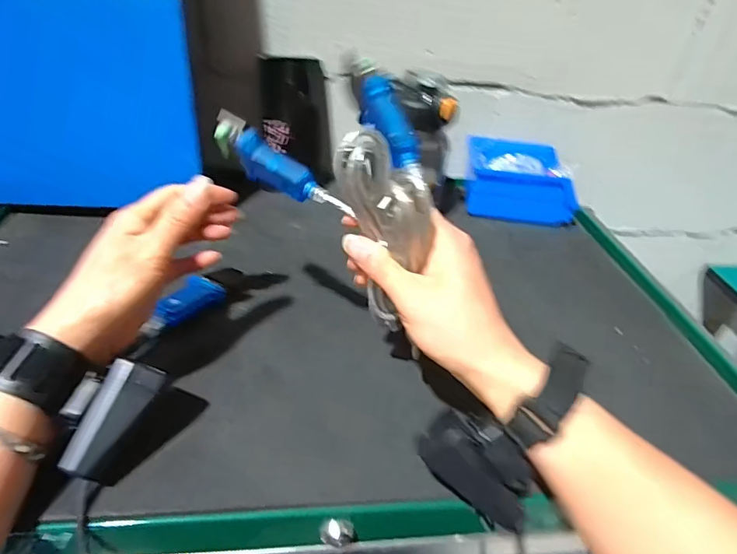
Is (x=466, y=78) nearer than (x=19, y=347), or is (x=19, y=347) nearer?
(x=19, y=347)

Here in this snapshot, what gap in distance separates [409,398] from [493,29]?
1.503ft

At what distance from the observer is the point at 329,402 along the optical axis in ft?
1.21

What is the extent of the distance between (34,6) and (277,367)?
0.99m

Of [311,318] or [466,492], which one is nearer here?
[466,492]

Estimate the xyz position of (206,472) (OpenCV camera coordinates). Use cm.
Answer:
(-10.6, 12.8, 31.1)

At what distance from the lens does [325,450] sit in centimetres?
33.8

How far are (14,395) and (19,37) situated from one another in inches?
37.92

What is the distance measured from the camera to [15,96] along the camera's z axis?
937mm

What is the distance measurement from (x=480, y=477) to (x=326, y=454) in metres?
0.11

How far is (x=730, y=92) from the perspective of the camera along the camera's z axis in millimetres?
660

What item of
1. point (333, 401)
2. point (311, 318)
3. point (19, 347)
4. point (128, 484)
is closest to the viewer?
point (19, 347)

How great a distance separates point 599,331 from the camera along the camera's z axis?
0.47 m

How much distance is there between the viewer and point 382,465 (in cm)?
33.0

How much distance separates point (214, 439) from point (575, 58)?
59.4cm

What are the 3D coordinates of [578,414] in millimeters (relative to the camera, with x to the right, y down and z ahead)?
(117, 76, 265)

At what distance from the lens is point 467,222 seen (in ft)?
1.93

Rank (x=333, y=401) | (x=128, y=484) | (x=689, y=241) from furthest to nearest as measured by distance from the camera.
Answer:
(x=689, y=241)
(x=333, y=401)
(x=128, y=484)

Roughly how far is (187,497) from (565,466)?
8.97 inches

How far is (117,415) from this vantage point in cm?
28.2

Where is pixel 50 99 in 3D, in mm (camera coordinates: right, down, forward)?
(-677, -379, 1014)

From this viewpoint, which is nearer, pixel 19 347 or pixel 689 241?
pixel 19 347

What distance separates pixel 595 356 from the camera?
456 millimetres
